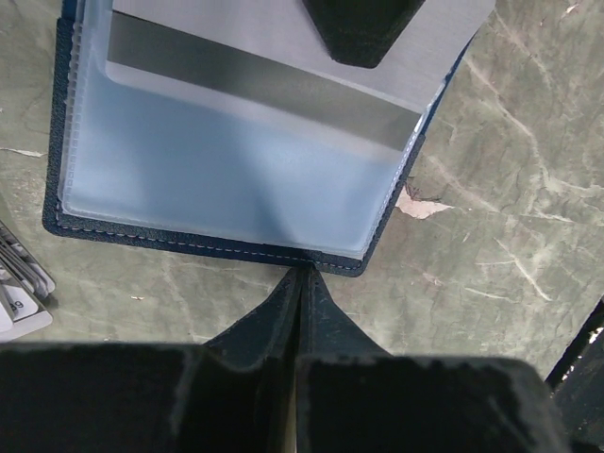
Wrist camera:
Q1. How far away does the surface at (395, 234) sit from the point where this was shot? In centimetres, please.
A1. 15.1cm

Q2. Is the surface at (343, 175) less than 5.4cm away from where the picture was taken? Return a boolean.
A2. false

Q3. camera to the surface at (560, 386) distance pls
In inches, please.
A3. 8.7in

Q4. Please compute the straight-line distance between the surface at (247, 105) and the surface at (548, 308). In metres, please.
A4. 0.169m

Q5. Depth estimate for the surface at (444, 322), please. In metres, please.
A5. 0.179m

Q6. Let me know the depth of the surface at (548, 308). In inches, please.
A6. 7.4in

